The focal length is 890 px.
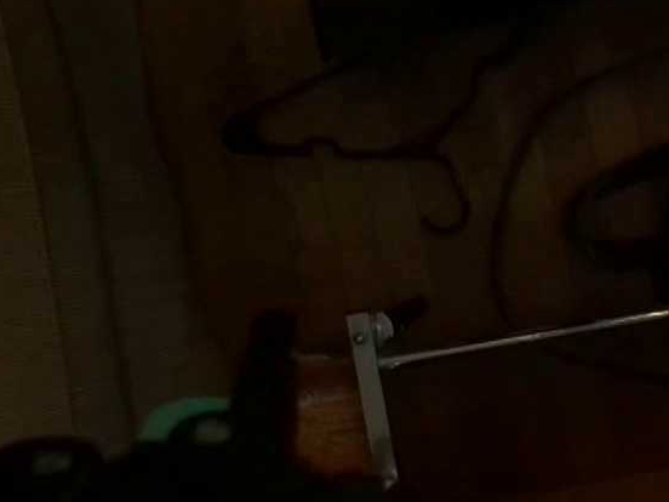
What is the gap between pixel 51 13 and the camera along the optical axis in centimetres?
70.7

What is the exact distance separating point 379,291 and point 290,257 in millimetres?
112

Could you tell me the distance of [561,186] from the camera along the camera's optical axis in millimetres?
979

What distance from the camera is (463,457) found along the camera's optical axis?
1011 mm

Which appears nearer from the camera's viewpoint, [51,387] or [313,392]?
[51,387]

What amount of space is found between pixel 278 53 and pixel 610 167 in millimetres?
400

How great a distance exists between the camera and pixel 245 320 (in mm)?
1049

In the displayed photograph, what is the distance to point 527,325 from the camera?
38.82 inches

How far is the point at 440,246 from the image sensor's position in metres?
1.004

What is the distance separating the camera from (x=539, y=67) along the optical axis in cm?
98.2

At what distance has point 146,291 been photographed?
0.831m

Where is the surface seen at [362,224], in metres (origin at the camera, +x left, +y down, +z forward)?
(-0.033, -0.030, 1.021)

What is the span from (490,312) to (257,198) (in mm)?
299

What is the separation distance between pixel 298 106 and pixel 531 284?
1.101 feet

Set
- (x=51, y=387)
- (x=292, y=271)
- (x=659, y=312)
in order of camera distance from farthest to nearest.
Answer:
(x=292, y=271) → (x=659, y=312) → (x=51, y=387)

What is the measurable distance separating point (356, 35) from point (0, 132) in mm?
413

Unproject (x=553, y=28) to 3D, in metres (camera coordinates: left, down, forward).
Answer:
(-0.243, -0.247, 0.979)

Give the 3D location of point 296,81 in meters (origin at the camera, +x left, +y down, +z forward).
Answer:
(0.043, -0.196, 1.033)

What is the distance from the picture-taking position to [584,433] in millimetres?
982

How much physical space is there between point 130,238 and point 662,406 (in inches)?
23.34

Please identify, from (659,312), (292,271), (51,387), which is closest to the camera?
(51,387)

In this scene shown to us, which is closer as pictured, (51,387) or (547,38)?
(51,387)
